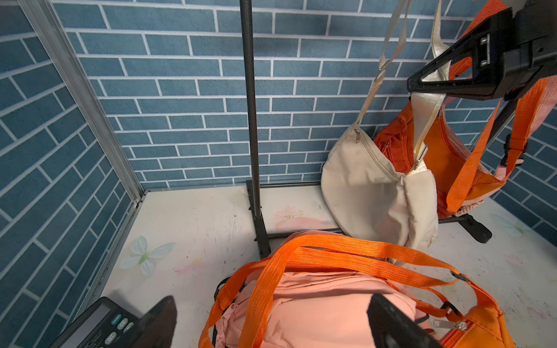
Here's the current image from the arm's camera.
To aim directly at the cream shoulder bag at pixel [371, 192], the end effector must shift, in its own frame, down.
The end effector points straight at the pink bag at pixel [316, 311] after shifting 0.057 metres to the right and 0.158 metres down.
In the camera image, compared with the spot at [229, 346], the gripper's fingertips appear higher.
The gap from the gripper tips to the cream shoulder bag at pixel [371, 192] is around 0.432 metres.
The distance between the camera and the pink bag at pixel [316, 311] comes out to 0.250 metres.
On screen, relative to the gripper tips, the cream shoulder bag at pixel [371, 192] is higher.
